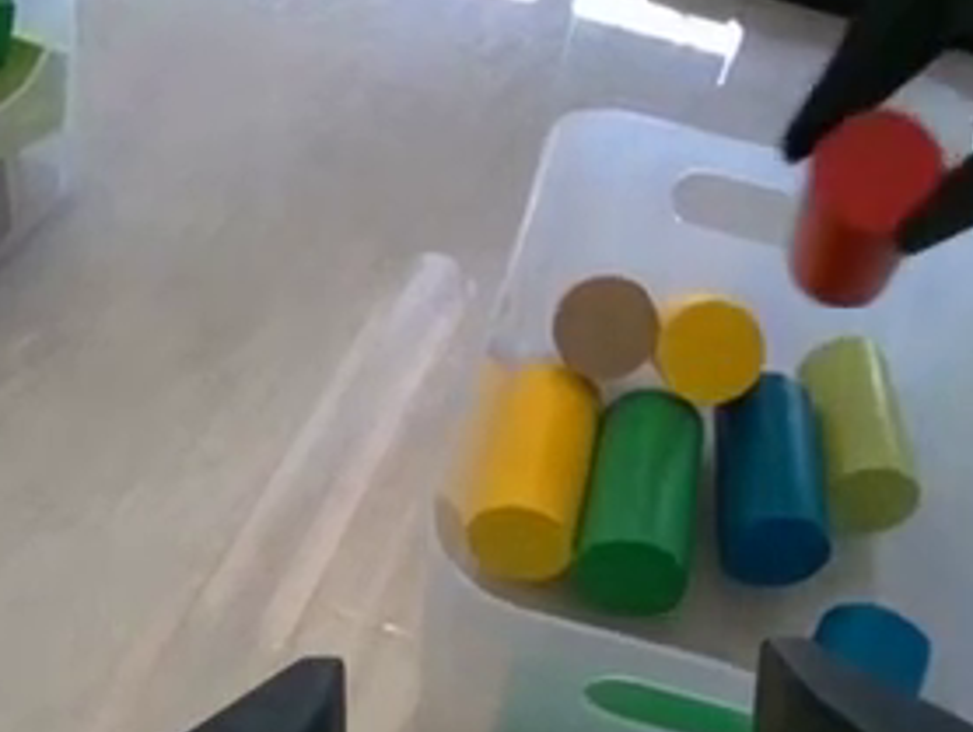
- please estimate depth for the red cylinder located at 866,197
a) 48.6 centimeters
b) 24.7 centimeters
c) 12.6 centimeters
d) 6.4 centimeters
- b
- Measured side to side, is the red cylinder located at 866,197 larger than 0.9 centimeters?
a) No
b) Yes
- b
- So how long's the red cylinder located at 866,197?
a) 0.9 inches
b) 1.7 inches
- b
